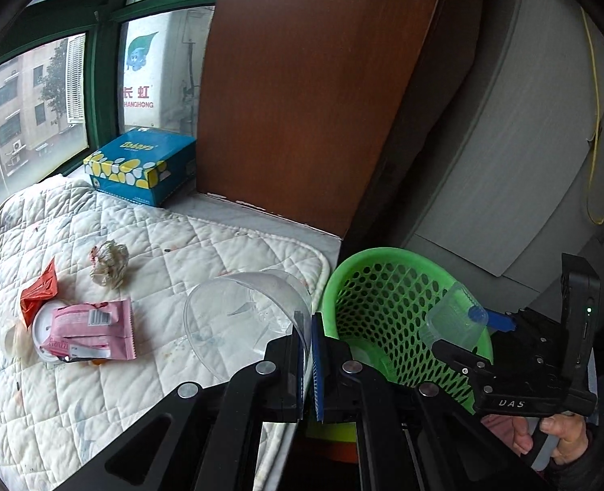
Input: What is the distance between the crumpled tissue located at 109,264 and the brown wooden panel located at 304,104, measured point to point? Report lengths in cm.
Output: Roughly 33.4 cm in a straight line.
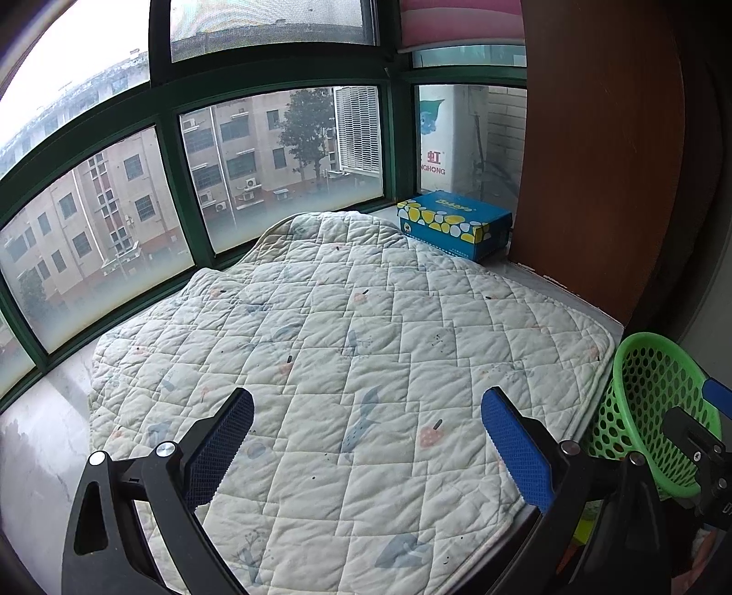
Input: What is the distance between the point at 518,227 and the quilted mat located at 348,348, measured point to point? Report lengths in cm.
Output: Roughly 40.6 cm in a straight line.
